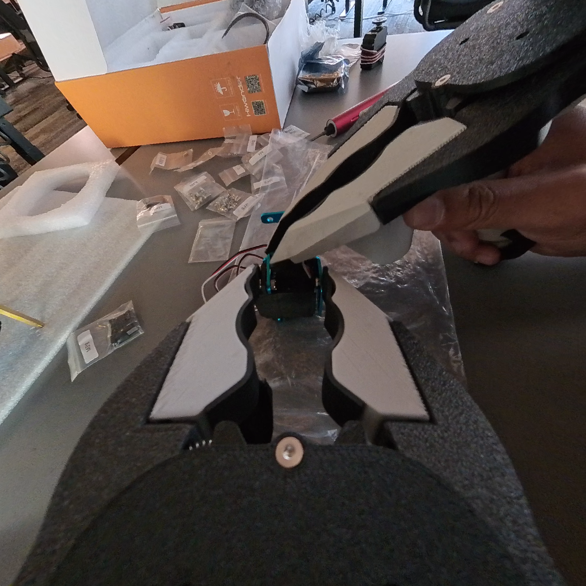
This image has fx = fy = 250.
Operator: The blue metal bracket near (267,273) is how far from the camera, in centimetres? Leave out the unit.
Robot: 14.3
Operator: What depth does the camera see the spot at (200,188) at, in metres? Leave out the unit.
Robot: 0.284
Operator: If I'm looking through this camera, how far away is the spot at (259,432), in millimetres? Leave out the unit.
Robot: 151
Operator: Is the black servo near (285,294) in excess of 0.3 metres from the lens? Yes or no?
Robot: no
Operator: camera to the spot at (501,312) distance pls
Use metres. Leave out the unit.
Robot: 0.168
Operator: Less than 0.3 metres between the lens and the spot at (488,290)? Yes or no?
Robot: yes
